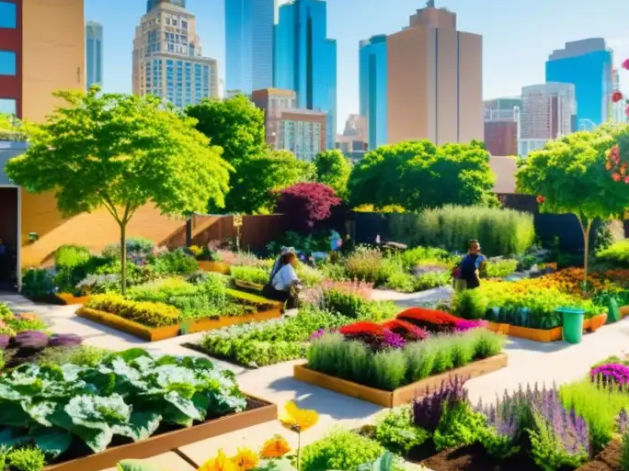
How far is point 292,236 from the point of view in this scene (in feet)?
77.8

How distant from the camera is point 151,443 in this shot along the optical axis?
6.15m

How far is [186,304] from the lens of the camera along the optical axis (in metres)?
13.0

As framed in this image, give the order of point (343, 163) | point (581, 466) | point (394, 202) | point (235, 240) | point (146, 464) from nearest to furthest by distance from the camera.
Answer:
point (146, 464) → point (581, 466) → point (235, 240) → point (394, 202) → point (343, 163)

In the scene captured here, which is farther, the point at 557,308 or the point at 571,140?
the point at 571,140

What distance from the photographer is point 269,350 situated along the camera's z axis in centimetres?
996

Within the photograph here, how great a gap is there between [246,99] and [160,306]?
102 ft

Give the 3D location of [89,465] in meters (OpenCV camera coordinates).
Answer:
(-1.79, 1.84, 5.80)

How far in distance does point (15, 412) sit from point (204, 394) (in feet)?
5.36

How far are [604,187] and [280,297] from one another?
6.80m

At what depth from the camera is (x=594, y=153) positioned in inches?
569

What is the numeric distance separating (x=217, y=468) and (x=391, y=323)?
6.34m

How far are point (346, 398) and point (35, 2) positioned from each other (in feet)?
139

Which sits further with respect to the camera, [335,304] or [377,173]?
[377,173]

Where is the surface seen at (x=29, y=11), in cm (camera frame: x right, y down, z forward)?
(-1658, -1309, 4368)

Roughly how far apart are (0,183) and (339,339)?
11.7m

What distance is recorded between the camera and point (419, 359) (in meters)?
8.28

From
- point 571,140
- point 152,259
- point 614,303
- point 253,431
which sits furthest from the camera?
point 152,259

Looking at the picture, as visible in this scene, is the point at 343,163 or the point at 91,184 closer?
the point at 91,184

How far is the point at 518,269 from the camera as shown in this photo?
19282mm

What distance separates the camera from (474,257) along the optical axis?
12808mm

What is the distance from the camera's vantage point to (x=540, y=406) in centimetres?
599

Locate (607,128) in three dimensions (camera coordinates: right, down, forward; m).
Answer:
(6.76, -2.49, 16.33)
